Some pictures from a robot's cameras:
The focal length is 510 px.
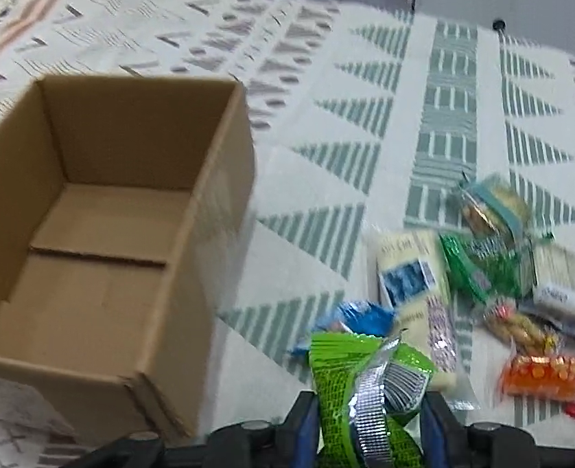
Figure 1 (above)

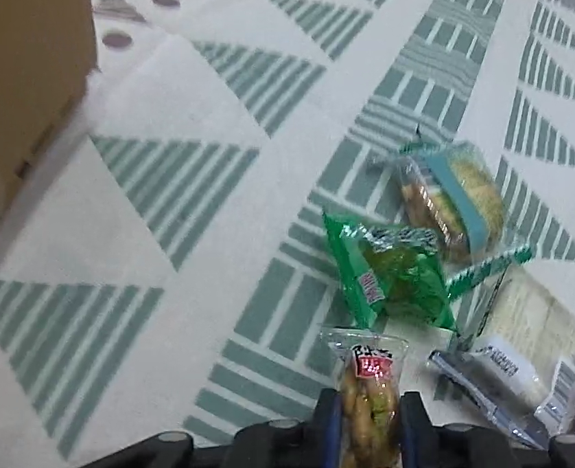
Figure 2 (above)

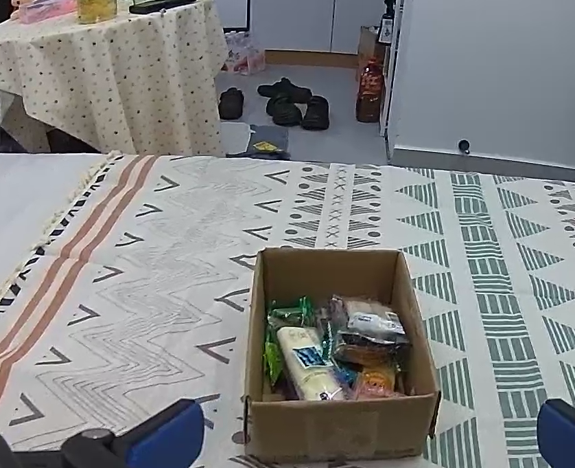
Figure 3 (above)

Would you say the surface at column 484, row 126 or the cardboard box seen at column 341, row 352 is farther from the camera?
surface at column 484, row 126
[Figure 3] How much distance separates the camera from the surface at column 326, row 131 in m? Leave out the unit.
2.134
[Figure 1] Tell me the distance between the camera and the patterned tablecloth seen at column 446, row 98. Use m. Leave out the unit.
0.484
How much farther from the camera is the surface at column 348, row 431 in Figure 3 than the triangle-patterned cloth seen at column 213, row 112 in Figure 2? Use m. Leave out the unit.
0.146
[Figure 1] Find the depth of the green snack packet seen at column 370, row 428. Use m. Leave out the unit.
0.124
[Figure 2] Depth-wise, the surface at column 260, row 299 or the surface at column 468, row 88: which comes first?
surface at column 260, row 299
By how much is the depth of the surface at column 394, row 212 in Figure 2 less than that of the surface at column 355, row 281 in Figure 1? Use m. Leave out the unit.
0.086
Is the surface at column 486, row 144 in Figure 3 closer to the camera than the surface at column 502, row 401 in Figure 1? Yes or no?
no
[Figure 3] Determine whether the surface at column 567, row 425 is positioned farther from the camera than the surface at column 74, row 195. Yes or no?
no
